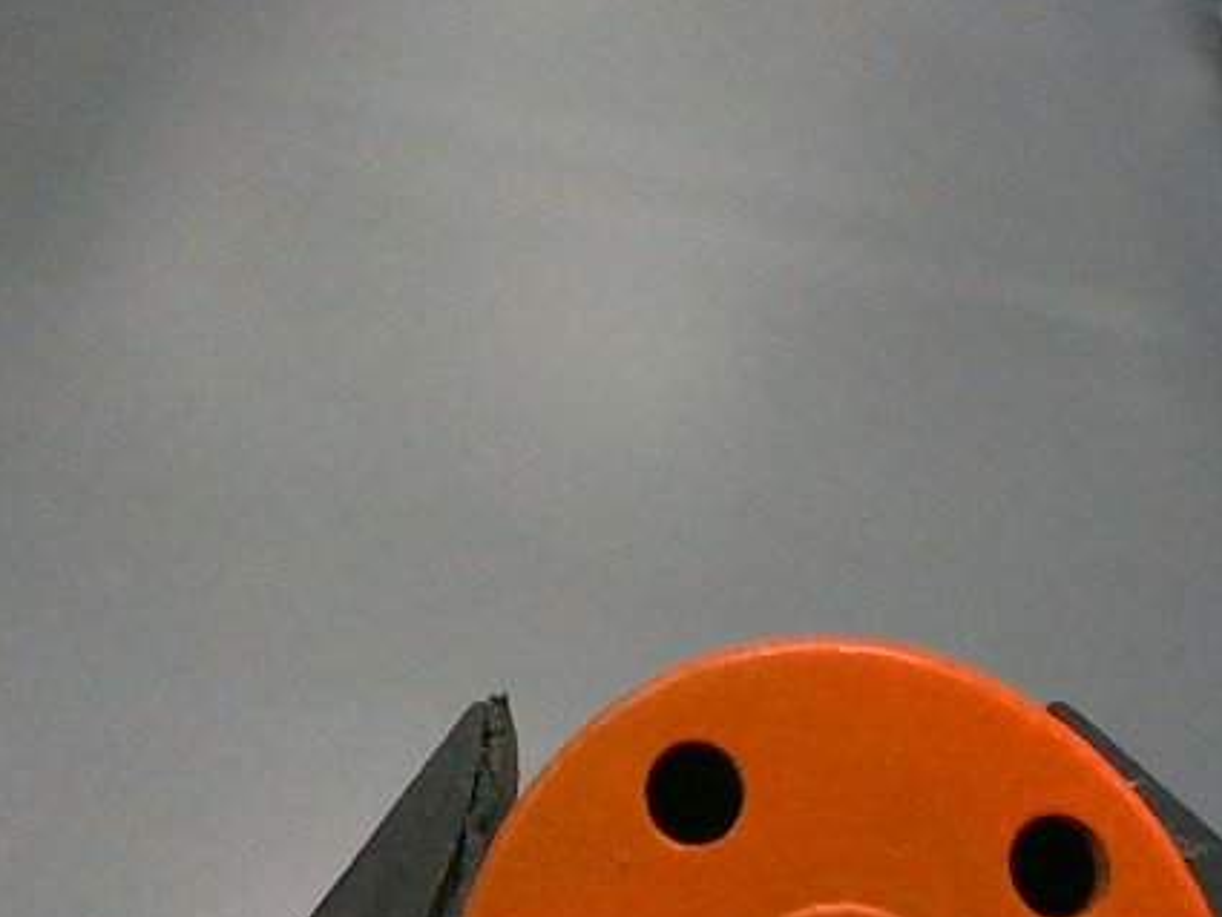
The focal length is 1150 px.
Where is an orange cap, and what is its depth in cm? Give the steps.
Position in the image: (826, 863)
Opposite edges: (484, 865), (1183, 865)
Apparent size = 1183 − 484 = 699 px
True size ≈ 4.1 cm
Depth = focal length × true size ÷ apparent size = 1150 × 4.1 ÷ 699 = 6.7 cm
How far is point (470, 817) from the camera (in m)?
0.076
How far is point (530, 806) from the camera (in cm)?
7.4
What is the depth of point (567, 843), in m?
0.068
